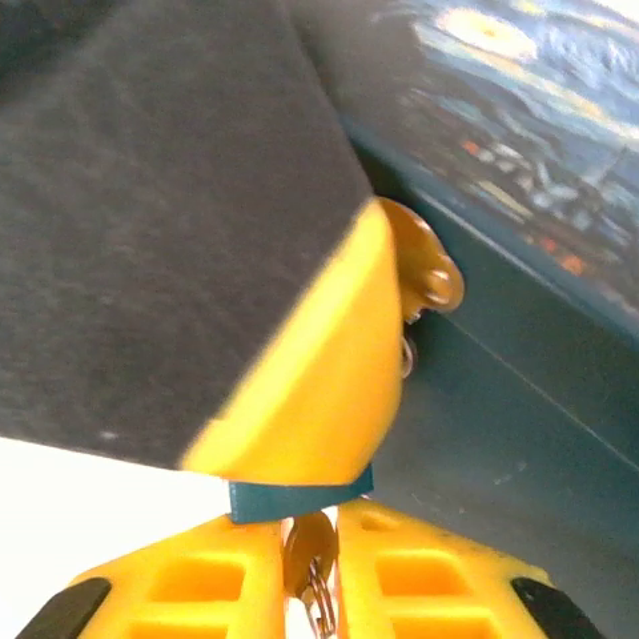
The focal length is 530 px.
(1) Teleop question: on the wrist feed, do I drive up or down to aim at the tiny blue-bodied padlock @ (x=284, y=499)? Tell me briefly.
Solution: Head up to aim at the tiny blue-bodied padlock @ (x=284, y=499).
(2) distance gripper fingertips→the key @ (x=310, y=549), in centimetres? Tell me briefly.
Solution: I'd put it at 1.8 centimetres.
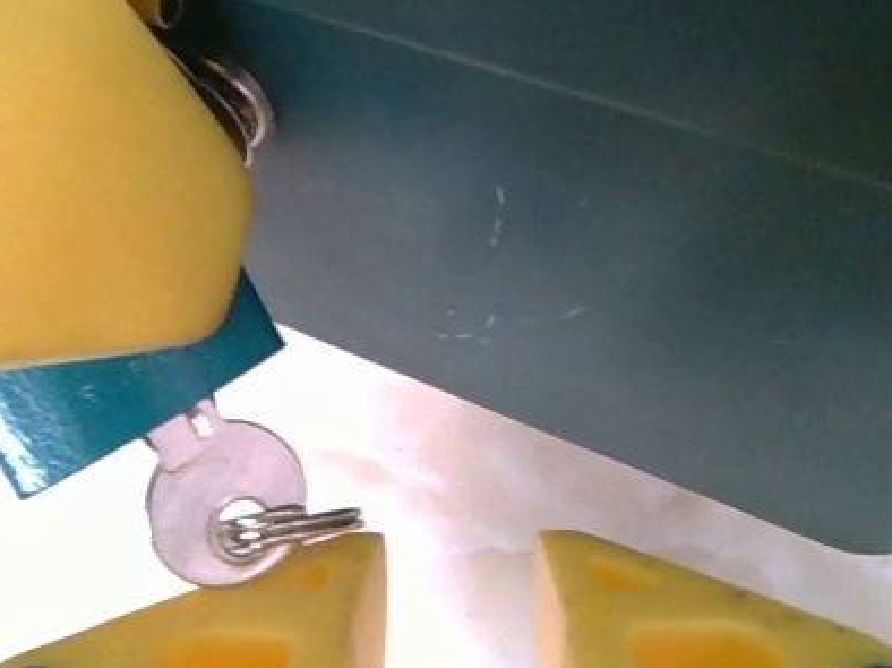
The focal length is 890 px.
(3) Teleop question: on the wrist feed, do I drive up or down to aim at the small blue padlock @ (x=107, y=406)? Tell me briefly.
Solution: Head up to aim at the small blue padlock @ (x=107, y=406).
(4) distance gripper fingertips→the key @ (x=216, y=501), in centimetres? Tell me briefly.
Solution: I'd put it at 3.0 centimetres.
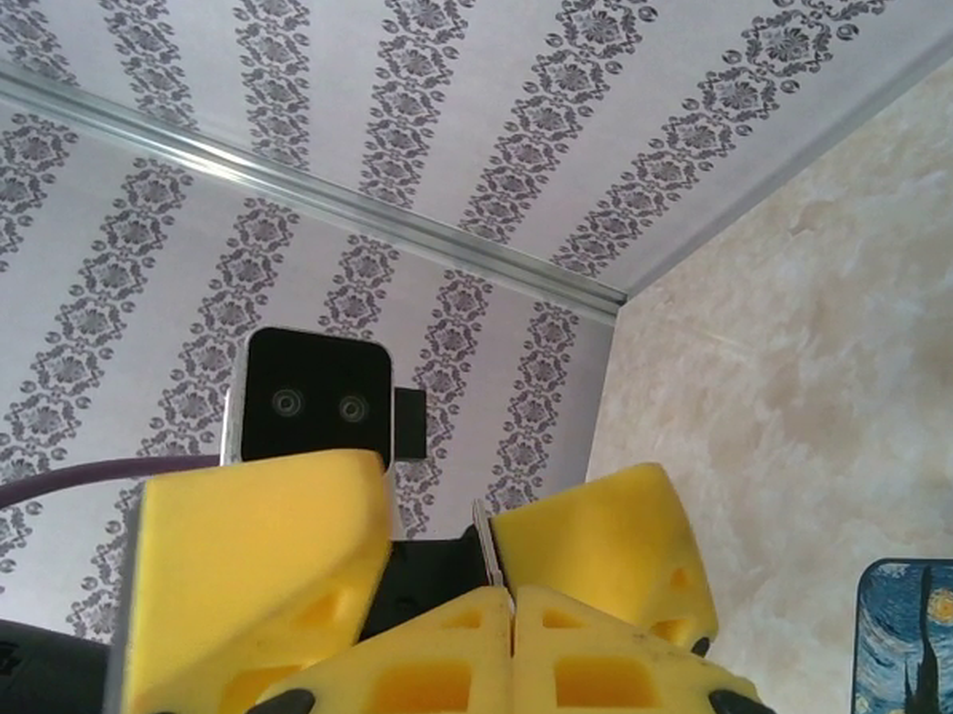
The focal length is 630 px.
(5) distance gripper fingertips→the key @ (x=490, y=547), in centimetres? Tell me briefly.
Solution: I'd put it at 6.3 centimetres.
